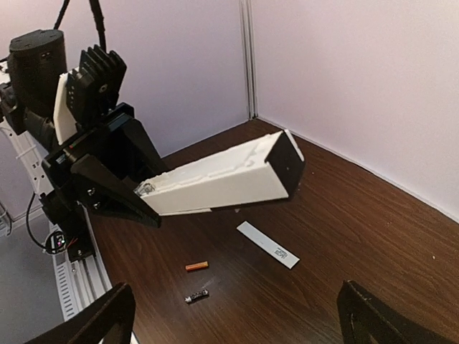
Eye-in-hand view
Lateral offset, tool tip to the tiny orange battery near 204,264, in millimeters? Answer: Left by 57 millimeters
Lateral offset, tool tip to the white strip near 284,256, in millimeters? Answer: Right by 97 millimeters
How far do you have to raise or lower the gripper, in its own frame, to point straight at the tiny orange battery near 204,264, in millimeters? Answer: Down by 255 millimeters
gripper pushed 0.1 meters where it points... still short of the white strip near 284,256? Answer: Yes
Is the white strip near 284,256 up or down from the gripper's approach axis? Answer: Down
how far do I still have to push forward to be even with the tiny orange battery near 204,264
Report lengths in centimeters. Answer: 26.9 centimeters
